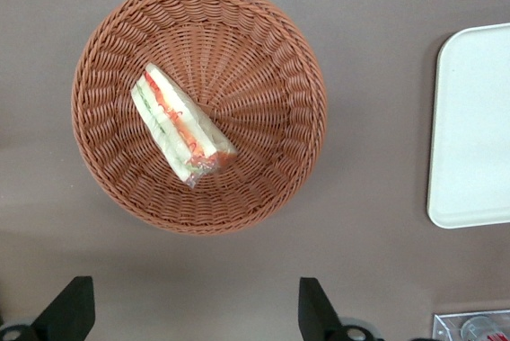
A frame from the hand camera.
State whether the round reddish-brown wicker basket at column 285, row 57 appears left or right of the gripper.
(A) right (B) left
A
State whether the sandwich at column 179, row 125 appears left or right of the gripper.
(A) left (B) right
A
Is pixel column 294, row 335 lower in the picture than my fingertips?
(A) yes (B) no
A
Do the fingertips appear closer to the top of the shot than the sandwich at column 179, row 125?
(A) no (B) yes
A
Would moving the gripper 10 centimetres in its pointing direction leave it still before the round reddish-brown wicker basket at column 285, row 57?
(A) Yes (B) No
A
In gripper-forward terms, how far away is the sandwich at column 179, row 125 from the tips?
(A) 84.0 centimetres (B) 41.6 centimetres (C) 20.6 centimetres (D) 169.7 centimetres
C
